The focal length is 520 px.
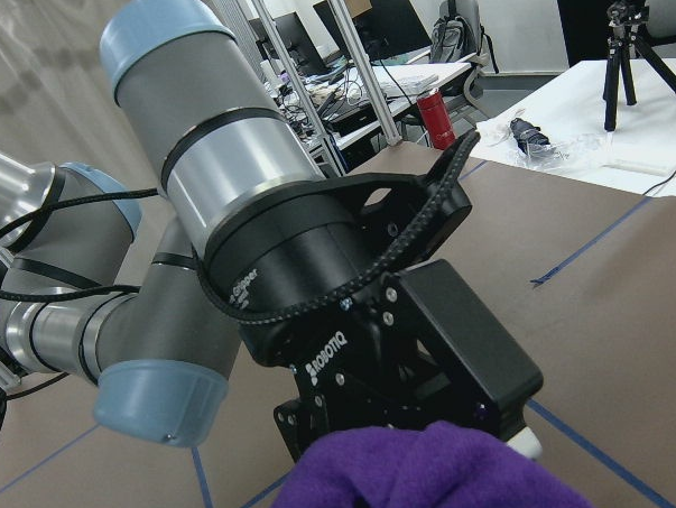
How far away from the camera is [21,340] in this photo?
44.2cm

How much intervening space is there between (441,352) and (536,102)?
60.33 inches

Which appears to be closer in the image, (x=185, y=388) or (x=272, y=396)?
(x=185, y=388)

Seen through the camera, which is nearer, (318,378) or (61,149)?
(318,378)

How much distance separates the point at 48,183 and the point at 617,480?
595 mm

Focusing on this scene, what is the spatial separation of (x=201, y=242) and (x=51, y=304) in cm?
25.2

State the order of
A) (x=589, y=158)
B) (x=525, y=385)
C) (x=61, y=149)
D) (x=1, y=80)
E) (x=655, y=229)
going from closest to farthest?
(x=525, y=385) < (x=655, y=229) < (x=589, y=158) < (x=1, y=80) < (x=61, y=149)

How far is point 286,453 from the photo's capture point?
72.4 cm

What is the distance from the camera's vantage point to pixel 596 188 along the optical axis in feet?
2.925

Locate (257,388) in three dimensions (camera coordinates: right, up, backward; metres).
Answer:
(-0.135, -0.225, -0.873)

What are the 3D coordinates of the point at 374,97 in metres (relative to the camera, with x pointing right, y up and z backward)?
(0.100, 0.426, -1.399)

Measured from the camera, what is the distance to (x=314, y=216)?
9.64 inches

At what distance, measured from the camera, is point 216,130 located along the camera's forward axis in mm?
266

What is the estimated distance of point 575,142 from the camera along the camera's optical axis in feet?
3.979

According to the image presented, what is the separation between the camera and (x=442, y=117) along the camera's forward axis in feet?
4.403

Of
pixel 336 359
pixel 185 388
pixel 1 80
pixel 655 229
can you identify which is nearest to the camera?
pixel 336 359

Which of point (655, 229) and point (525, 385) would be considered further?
point (655, 229)

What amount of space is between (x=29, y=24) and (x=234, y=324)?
1.441m

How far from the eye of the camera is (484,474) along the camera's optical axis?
0.163 metres

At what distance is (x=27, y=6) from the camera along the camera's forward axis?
4.546ft

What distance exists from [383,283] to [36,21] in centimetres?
159.4

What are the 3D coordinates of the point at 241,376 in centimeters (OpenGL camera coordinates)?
(-17.0, -21.6, -92.0)

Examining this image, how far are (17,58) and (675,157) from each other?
5.369 feet
